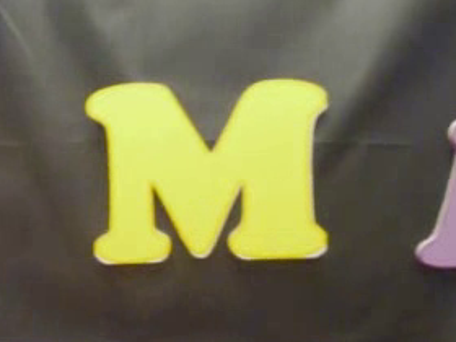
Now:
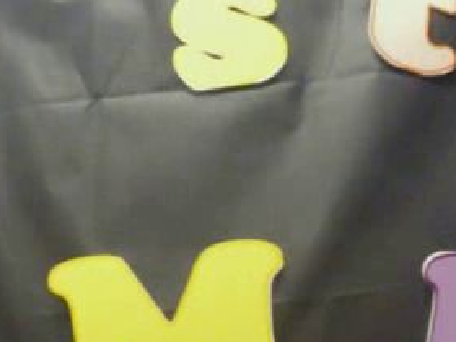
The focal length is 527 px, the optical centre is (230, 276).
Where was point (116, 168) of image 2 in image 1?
[166, 8]
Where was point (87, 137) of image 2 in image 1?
out of view
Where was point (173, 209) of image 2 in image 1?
[219, 49]
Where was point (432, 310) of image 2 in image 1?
[453, 171]
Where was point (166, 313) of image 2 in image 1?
[208, 142]
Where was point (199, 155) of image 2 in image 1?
[251, 4]
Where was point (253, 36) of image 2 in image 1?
out of view
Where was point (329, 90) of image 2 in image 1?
out of view
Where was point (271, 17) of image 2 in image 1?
out of view
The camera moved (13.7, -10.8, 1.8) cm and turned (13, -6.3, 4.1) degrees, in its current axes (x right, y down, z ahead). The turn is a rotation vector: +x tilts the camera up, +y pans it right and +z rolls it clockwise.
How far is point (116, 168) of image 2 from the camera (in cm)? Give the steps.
Match in image 1: (166, 8)
Lens distortion: too large to triangulate
Estimated depth ≈ 80.6 cm
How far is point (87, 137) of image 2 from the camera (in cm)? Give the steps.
Match in image 1: out of view, so can't triangulate
Estimated depth ≈ 81.5 cm
